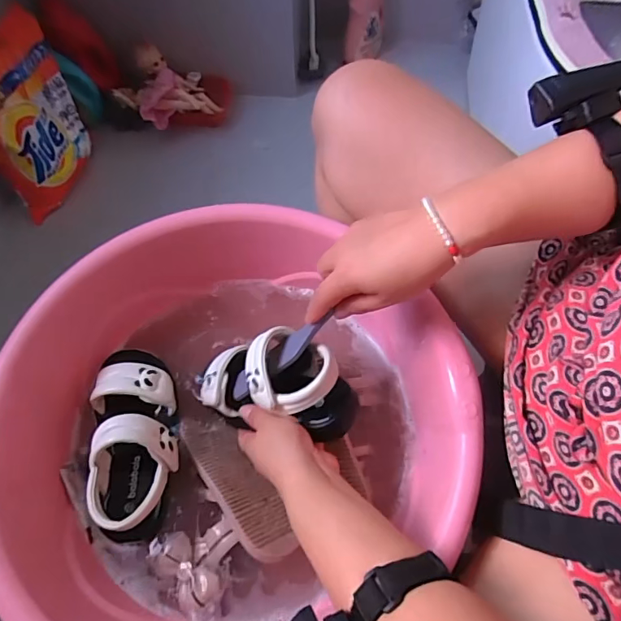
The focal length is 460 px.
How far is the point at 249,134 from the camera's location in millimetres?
1218

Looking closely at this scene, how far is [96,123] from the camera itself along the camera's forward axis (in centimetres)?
121.4

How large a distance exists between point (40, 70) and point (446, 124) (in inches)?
39.22

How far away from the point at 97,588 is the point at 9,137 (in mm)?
938

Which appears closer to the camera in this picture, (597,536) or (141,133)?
(597,536)

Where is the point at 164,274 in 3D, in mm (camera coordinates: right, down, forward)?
(-180, -45, 565)

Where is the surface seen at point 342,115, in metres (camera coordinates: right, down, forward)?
(0.035, -0.213, 0.498)

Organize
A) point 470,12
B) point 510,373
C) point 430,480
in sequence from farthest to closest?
1. point 470,12
2. point 430,480
3. point 510,373

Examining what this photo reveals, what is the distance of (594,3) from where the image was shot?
2.812ft

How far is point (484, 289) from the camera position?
47.2 centimetres

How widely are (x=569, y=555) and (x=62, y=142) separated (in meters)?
1.241

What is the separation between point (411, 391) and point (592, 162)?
0.286 m

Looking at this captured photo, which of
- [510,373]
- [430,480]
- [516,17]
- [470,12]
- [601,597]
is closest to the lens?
[601,597]

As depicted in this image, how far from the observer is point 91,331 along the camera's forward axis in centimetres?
53.1

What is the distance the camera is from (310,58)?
4.538 feet

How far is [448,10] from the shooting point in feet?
4.223

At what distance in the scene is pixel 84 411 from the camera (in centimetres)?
53.5

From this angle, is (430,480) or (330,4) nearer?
(430,480)

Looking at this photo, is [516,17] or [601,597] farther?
[516,17]

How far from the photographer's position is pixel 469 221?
0.340 metres

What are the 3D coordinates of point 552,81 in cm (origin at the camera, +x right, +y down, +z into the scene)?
(18.8, -17.8, 35.5)

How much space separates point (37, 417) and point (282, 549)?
286 millimetres

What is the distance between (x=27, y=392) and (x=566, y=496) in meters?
0.497
